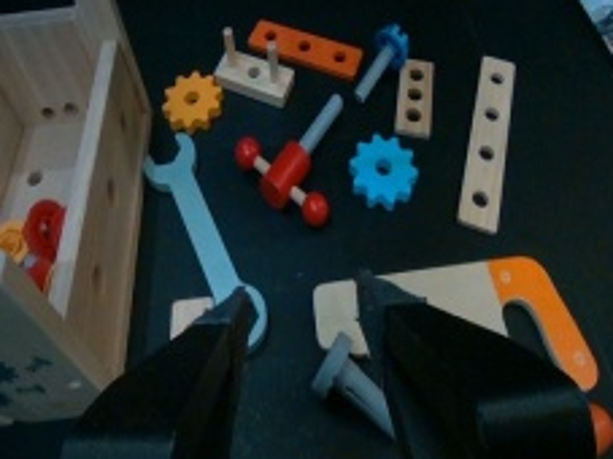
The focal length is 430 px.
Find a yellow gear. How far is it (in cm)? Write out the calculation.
Pixel: (193, 95)
Edge pixels: (187, 130), (199, 72)
Span in pixels = √((199 - 187)² + (130 - 72)²) = 59 px
Physical span ≈ 5.4 cm
Distance from the camera = focal length × physical span / span in pixels = 430 × 5.4 / 59 = 39.4 cm
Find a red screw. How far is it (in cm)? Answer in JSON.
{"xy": [295, 171], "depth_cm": 32.8}
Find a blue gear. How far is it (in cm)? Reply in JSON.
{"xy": [382, 166], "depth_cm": 35.2}
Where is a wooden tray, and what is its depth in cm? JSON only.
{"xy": [31, 155], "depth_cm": 35.6}
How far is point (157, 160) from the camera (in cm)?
36.4
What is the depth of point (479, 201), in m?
0.339
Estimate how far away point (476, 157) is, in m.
0.353
